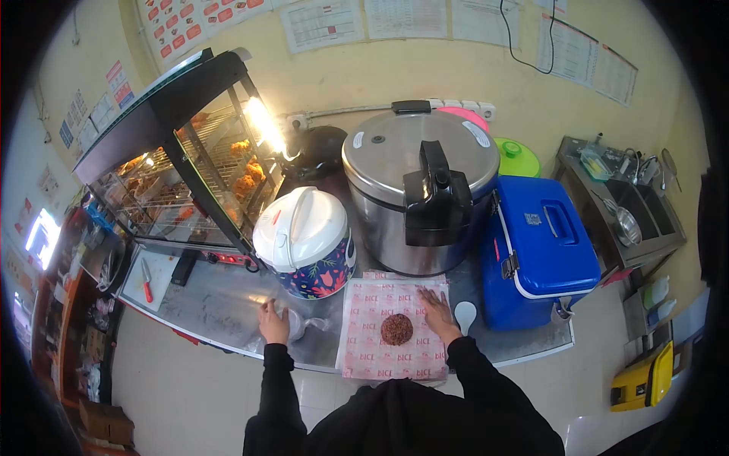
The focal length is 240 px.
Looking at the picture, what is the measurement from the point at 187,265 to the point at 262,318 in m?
0.544

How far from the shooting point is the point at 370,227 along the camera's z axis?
600 mm

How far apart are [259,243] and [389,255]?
0.355 metres

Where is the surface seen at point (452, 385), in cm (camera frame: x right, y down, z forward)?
(21.2, 36.0, 41.1)

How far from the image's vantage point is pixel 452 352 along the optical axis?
0.442 metres

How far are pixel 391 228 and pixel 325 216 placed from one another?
171 mm

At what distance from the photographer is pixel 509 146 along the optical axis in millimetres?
545

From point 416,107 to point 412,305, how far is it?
55.2 centimetres

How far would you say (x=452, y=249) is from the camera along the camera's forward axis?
2.012 ft

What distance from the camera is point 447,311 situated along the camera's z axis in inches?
21.42

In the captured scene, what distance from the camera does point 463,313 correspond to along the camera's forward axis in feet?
1.814

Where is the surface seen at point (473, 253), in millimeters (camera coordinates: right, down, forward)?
(352, 84, 660)

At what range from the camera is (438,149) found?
38.1 centimetres

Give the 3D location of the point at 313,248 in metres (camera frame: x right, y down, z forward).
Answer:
(-0.109, 0.053, 0.552)

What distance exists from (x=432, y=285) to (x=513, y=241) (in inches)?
11.91

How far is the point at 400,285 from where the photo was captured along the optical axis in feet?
2.138

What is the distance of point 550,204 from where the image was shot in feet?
1.346

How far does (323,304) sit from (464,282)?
42.2cm
